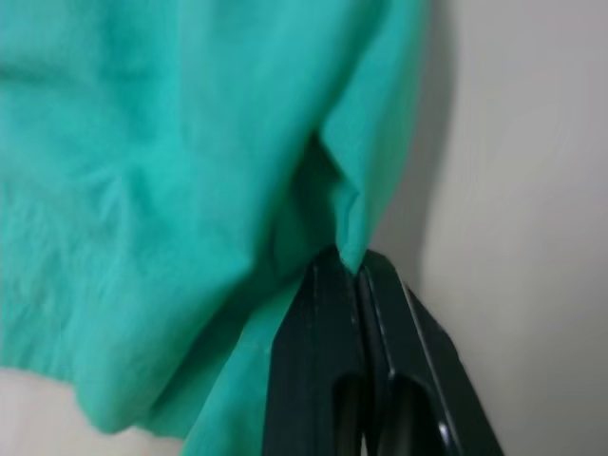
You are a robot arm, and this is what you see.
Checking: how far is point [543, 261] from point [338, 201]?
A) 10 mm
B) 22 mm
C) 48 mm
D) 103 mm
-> C) 48 mm
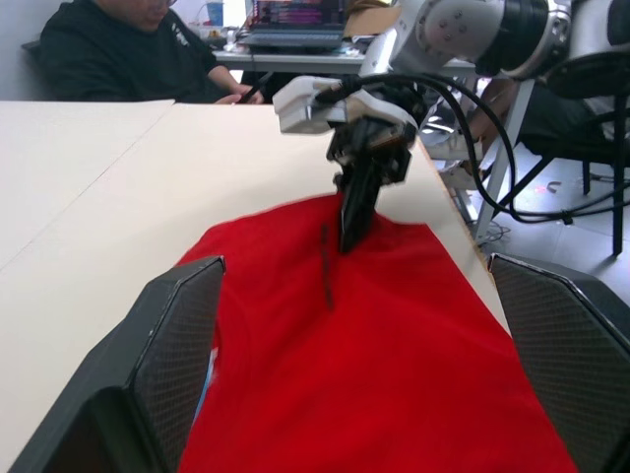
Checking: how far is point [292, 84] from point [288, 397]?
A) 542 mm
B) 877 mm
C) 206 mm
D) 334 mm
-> C) 206 mm
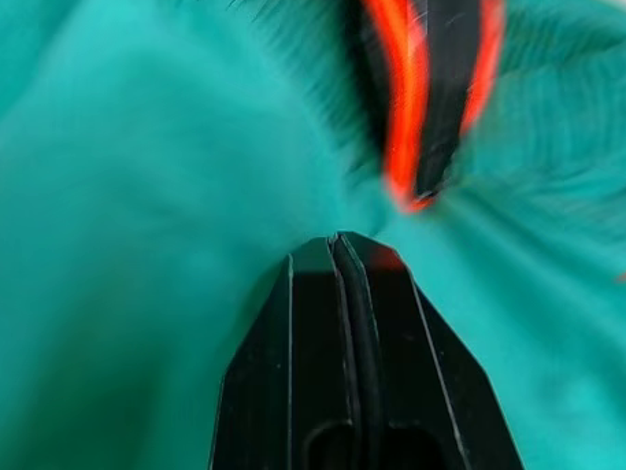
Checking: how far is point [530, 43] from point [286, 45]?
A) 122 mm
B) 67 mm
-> B) 67 mm
